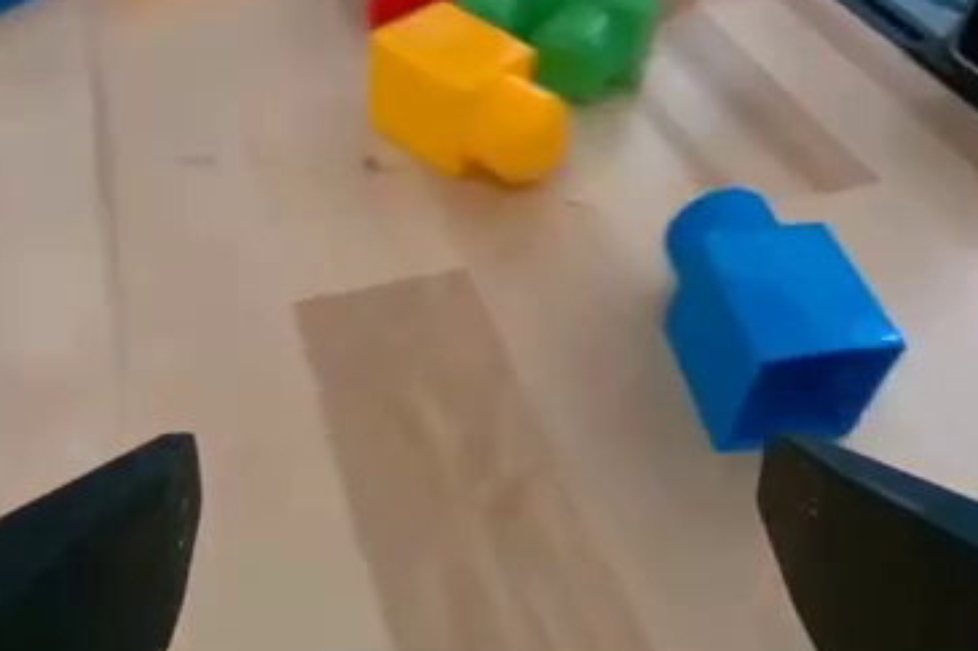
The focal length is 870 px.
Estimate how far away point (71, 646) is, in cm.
7.3
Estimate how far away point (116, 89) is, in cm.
28.4
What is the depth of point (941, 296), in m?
0.224
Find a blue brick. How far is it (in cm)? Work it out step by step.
Location: (778, 328)
Opposite edges: (673, 355), (864, 278)
Size in pixels = sqrt((864 - 673)^2 + (355 - 278)^2) = 206 px
Physical size ≈ 4.4 cm
Distance = focal length * physical size / size in pixels = 870 * 4.4 / 206 = 18.6 cm
